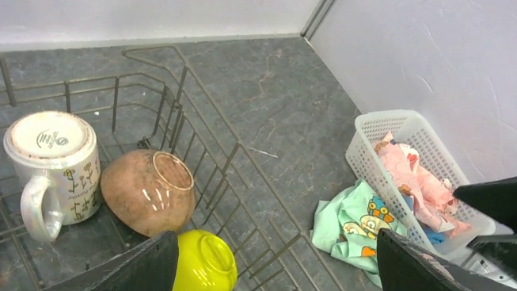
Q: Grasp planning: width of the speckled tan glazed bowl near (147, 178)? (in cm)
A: 11.6
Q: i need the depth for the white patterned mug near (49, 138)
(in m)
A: 0.371
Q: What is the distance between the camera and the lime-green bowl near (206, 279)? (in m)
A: 0.407
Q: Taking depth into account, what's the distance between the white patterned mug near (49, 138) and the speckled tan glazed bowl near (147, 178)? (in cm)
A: 11.0
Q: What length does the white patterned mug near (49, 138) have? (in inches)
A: 5.5
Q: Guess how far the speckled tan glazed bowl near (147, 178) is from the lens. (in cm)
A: 41.7
